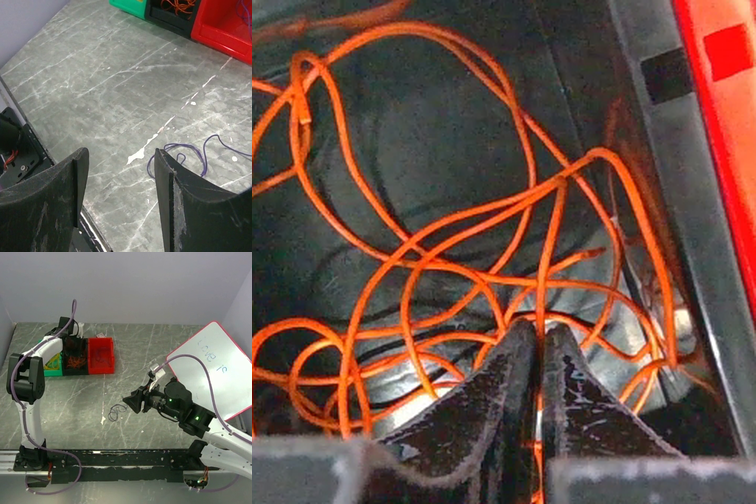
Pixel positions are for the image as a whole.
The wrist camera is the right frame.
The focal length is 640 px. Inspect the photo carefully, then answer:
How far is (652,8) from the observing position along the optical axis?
0.298 feet

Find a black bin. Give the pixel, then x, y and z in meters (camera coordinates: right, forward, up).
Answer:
[692, 238], at (0.031, 0.101, 0.002)

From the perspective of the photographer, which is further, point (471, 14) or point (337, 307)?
point (337, 307)

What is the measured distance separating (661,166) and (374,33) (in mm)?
80

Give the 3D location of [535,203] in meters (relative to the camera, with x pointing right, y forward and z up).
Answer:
(0.009, 0.173, 0.013)

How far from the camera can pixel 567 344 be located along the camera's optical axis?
12.4 centimetres

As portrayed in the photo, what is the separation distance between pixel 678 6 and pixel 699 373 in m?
0.068

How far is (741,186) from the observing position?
0.098m

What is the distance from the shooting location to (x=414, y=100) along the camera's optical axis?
0.545 feet

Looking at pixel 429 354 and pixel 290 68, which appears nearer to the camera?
pixel 290 68

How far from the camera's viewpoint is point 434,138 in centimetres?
16.9

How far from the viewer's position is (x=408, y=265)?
6.90 inches

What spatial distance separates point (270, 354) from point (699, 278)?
0.410 ft

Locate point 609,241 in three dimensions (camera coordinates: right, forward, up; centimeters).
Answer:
(2.9, 17.5, 0.3)

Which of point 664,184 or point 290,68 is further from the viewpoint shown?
point 290,68

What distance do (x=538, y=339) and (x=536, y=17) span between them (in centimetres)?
8.2

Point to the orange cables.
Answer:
(432,245)

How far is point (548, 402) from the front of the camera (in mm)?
96

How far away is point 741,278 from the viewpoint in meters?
0.103
